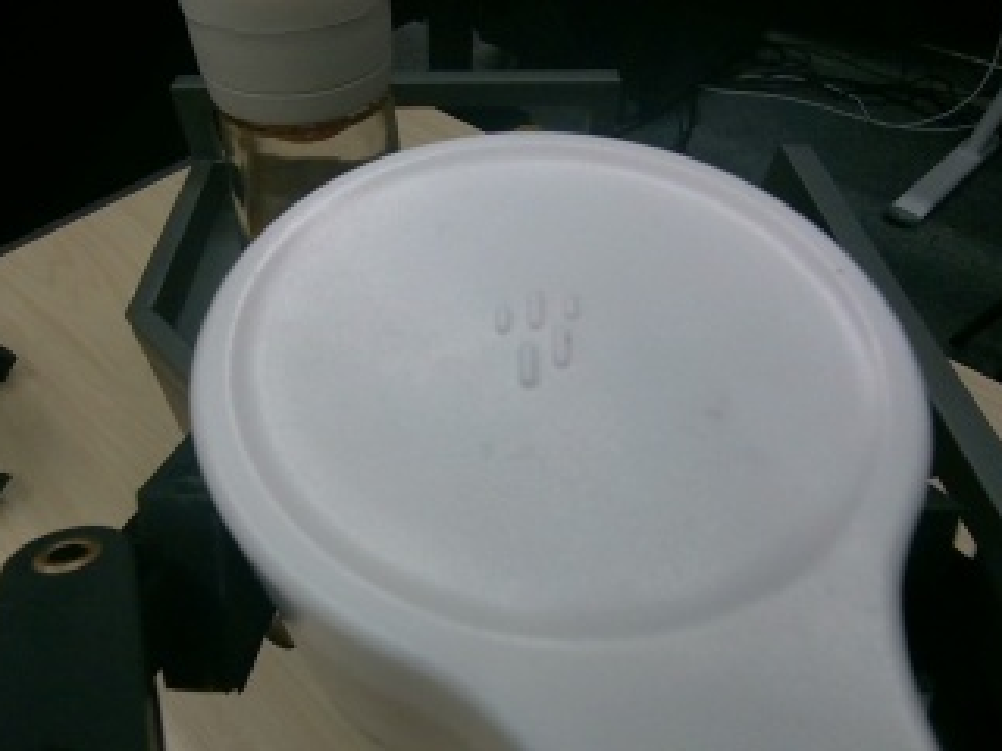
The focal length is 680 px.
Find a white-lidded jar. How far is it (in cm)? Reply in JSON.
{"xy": [552, 424], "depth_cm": 7.4}
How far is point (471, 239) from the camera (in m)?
0.089
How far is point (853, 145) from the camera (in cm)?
209.4
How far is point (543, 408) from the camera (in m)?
0.075
